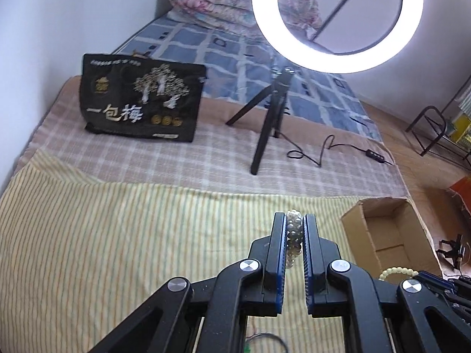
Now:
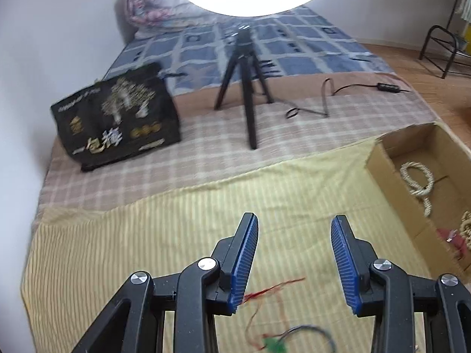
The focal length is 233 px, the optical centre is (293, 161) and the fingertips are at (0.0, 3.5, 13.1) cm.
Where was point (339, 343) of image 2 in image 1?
out of view
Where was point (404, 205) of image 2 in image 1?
[364, 259]
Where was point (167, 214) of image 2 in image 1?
[167, 206]
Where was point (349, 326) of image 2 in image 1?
[303, 342]
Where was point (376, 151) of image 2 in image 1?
[356, 210]
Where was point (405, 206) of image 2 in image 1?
[365, 260]
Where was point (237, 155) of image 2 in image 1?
[240, 175]
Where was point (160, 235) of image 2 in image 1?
[157, 223]
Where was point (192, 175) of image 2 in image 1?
[197, 179]
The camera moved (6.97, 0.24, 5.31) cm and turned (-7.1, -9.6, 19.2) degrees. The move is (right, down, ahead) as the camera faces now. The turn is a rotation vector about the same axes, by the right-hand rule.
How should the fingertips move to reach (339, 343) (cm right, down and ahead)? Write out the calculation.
Same point in image 1: out of view, so can't triangulate
Estimated depth ≈ 20.5 cm
Right of the camera ≈ 5.3 cm
Down from the camera ≈ 21.1 cm
From the fingertips = (right, down, depth) - fingertips = (5.3, 21.1, 20.5) - (0.0, 3.5, 13.1) = (5.3, 17.6, 7.4) cm
If I closed now, would that point be between the fingertips? no
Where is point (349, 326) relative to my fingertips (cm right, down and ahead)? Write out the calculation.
Same point in image 1: (303, 342)
Lens distortion: too large to triangulate
Estimated depth ≈ 21.8 cm
Right of the camera ≈ 6.7 cm
Down from the camera ≈ 19.6 cm
From the fingertips = (right, down, depth) - fingertips = (6.7, 19.6, 21.8) - (0.0, 3.5, 13.1) = (6.7, 16.1, 8.7) cm
If I closed now, would that point be between the fingertips? no
